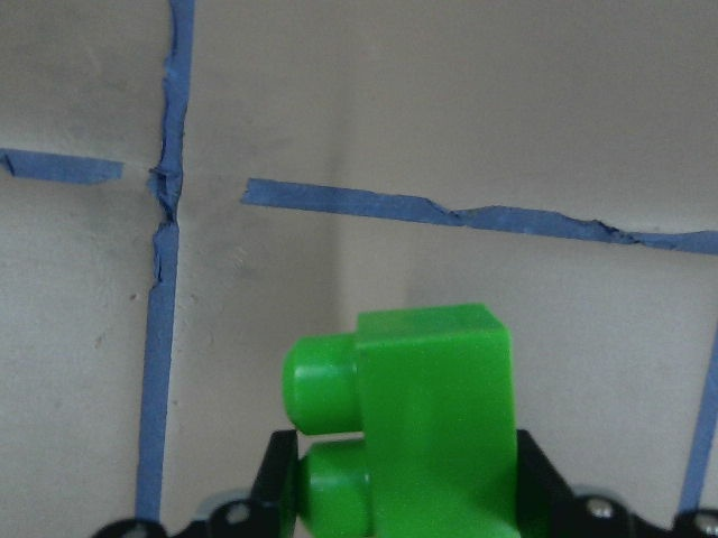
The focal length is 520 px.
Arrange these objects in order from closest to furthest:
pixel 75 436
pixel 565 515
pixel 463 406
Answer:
pixel 565 515
pixel 463 406
pixel 75 436

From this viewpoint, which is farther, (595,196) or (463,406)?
(595,196)

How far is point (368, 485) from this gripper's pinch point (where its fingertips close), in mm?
25

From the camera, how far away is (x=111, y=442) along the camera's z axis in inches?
8.34

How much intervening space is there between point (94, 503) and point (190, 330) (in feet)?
0.28

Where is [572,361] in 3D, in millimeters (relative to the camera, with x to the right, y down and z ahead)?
(91, 40, 224)

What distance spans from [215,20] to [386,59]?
2.55 inches

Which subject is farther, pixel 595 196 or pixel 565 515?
pixel 595 196

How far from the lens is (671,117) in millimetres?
213

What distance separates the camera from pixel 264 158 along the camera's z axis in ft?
0.66

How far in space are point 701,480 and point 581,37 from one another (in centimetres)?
20.3

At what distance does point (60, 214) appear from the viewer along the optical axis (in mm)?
198

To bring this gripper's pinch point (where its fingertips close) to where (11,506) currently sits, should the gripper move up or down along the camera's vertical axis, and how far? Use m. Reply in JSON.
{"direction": "down", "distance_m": 0.040}

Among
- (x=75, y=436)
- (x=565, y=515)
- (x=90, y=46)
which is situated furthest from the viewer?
(x=75, y=436)

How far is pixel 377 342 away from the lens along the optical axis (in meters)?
0.13

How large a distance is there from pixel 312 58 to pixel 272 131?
0.103 feet

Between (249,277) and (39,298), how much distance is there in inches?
3.18

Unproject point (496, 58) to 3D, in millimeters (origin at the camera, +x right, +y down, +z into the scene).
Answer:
(53, -82, 203)

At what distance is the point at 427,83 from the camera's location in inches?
7.96

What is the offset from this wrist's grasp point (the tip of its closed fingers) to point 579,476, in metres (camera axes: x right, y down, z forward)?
(0.085, 0.035, 0.071)

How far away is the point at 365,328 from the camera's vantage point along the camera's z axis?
0.15 m

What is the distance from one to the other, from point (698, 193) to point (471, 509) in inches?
6.66

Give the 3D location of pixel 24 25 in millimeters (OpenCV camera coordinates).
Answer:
(-122, -88, 187)

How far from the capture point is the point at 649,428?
23.1cm

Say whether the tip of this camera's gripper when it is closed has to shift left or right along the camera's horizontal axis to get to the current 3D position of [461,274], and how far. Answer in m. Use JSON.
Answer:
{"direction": "right", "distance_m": 0.029}

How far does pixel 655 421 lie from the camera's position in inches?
9.10

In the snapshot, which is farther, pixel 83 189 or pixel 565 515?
pixel 83 189
